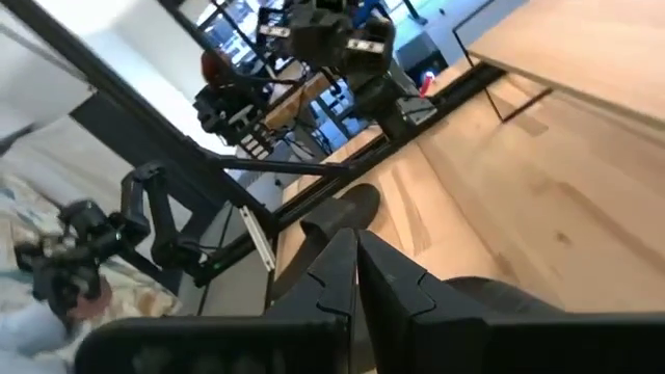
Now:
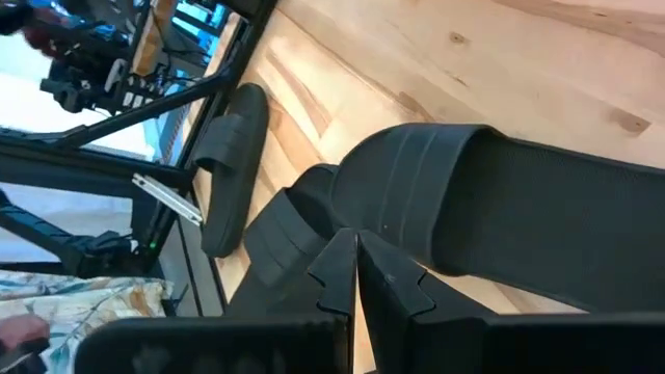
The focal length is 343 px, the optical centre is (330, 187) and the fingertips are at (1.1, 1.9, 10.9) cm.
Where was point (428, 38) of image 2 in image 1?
[539, 227]
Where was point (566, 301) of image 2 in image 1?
out of view
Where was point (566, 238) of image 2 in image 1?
out of view
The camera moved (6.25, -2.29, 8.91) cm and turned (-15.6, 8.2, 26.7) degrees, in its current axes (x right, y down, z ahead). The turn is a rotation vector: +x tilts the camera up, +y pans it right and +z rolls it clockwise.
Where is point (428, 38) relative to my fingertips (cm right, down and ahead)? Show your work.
Same point in image 1: (539, 227)
Lens distortion: small
Without the rotation = (539, 227) rotated by (15.6, -8.2, -26.7) degrees = (460, 52)
Disparity in x = 460 − 428 = 32 px
Pixels from centre = 460 − 330 = 130 px
Depth = (focal length × move right − pixels from centre × move ahead) / disparity = (343 × 6.25 − 130 × 8.91) / 32 = (2143.75 − 1158.3) / 32 = 985.45 / 32 = 30.8 cm
Right of the camera = (x − centre x) × depth / focal length = (428 − 330) × 30.8 / 343 = 8.8 cm
Down from the camera = (y − centre y) × depth / focal length = (38 − 187) × 30.8 / 343 = -13.4 cm
Offset = (right, down, depth) − fingertips = (8.8, -13.4, 30.8) − (1.1, 1.9, 10.9) = (7.7, -15.3, 19.9) cm
Is that point where the fingertips would close? no
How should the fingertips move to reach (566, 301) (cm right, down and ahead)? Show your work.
Same point in image 1: out of view, so can't triangulate
Depth by eye ≈ 18.3 cm
Right of the camera ≈ 12.8 cm
Down from the camera ≈ 6.2 cm
Offset = (right, down, depth) − fingertips = (12.8, 6.2, 18.3) − (1.1, 1.9, 10.9) = (11.7, 4.3, 7.4) cm
Is that point where the fingertips would close? no
